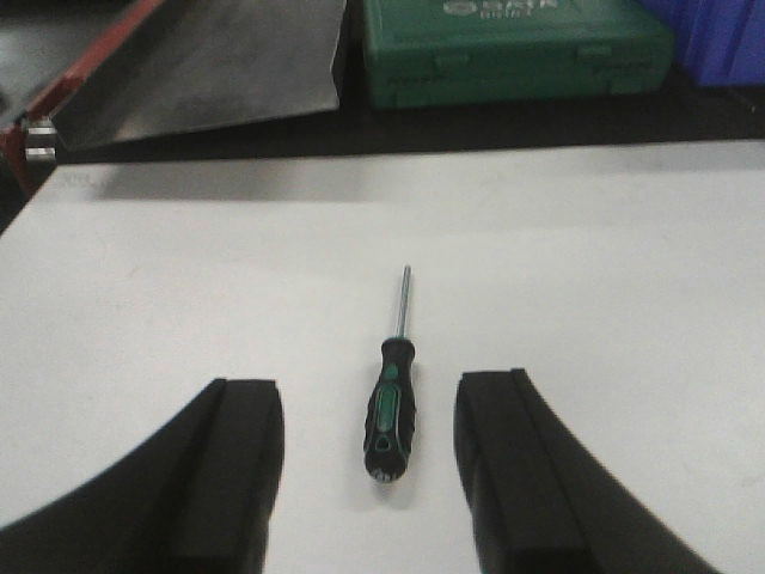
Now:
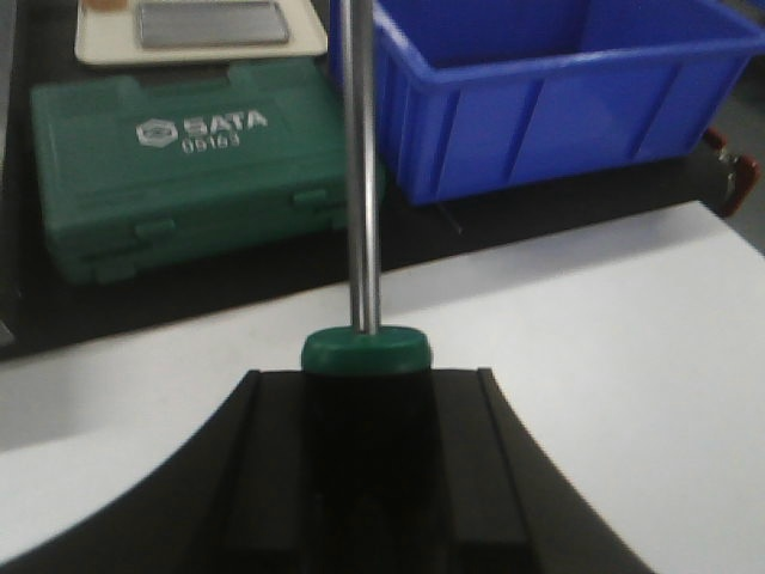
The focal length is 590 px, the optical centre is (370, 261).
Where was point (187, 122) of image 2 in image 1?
[485, 3]
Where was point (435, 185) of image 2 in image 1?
[727, 65]
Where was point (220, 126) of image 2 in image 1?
[514, 5]
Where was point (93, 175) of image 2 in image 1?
[408, 23]
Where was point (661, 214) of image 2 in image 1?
out of view
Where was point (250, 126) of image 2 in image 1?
[541, 7]
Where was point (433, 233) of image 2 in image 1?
[717, 116]
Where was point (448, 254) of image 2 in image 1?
[733, 139]
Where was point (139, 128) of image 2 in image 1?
[445, 5]
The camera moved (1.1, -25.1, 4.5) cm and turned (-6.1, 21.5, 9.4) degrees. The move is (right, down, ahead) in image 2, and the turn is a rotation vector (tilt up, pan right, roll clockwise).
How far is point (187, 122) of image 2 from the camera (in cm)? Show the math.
Same point in image 1: (485, 3)
Lens distortion: small
With the camera's turn undone = (485, 3) rotated by (6.1, -21.5, -9.4) degrees = (209, -77)
Shift in y = -77 - 122 = -199 px
Pixels from centre = -77 - 261 = -338 px
Depth = (focal length * move down - pixels from centre * move ahead) / shift = (590 * (-25.1) - (-338) * 4.5) / (-199) = (-14809 - (-1521)) / (-199) = -13288 / (-199) = 66.8 cm
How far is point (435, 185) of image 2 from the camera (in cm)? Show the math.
Same point in image 1: (727, 65)
Lens distortion: small
With the camera's turn undone = (727, 65) rotated by (6.1, -21.5, -9.4) degrees = (443, -12)
Shift in y = -12 - 185 = -197 px
Pixels from centre = -12 - 261 = -273 px
Depth = (focal length * move down - pixels from centre * move ahead) / shift = (590 * (-25.1) - (-273) * 4.5) / (-197) = (-14809 - (-1228.5)) / (-197) = -13580.5 / (-197) = 68.9 cm
